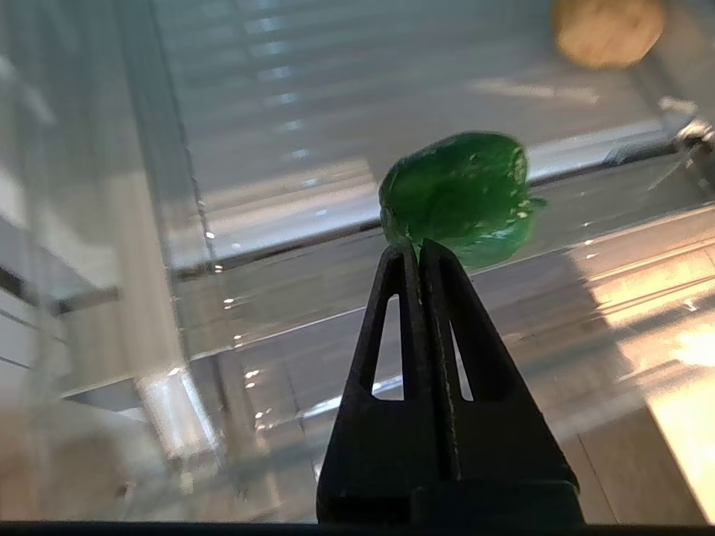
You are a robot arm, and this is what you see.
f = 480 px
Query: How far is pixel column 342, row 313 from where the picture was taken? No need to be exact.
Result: ~34 centimeters
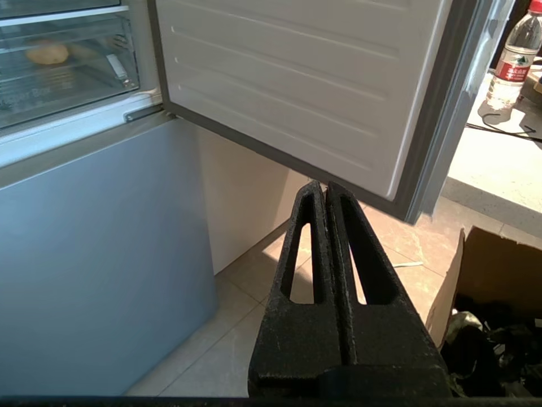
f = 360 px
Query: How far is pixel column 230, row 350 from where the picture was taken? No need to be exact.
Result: ~115 centimeters
